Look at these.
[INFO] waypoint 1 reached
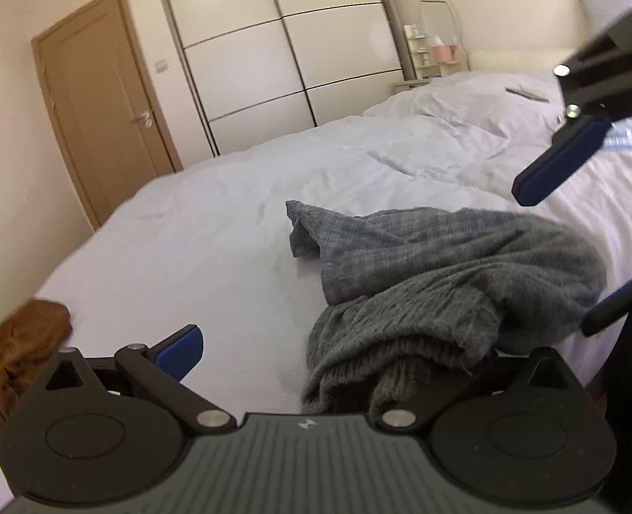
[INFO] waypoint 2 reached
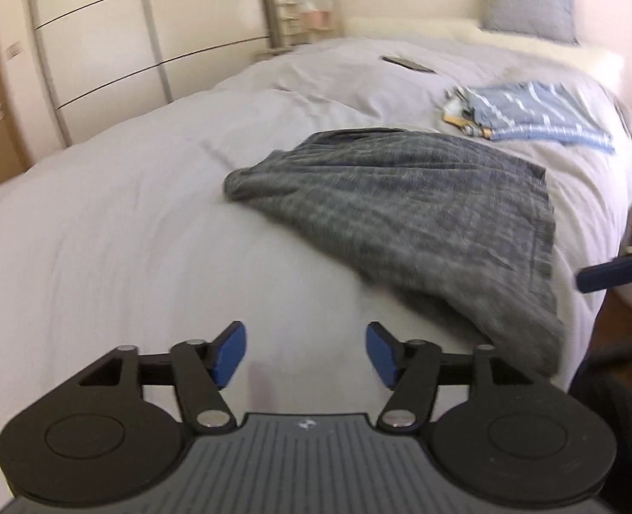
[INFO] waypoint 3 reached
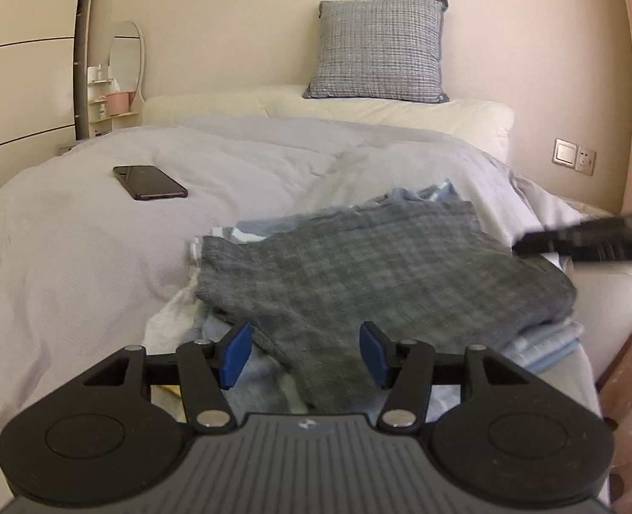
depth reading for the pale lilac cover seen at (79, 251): 0.26m
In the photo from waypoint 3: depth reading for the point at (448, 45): 0.78m
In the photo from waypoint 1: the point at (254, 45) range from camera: 2.08m
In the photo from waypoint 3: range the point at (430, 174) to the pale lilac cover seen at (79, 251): 0.45m
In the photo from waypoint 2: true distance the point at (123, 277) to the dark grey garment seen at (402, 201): 0.27m
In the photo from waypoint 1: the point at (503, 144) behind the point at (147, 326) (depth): 0.30m
